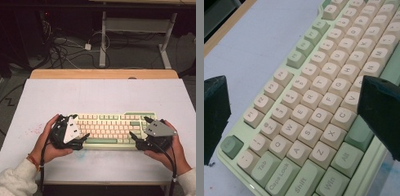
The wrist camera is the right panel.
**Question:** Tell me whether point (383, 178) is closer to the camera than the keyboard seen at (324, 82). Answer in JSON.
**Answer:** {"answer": true}

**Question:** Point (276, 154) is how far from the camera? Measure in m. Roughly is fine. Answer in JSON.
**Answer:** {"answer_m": 0.16}

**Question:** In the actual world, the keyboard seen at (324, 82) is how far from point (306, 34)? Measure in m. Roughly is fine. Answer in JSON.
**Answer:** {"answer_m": 0.07}

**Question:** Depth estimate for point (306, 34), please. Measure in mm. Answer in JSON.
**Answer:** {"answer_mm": 222}

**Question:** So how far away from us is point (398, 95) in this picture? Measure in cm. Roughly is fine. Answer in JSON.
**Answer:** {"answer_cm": 8}

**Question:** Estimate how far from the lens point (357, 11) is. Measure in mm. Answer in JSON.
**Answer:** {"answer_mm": 225}

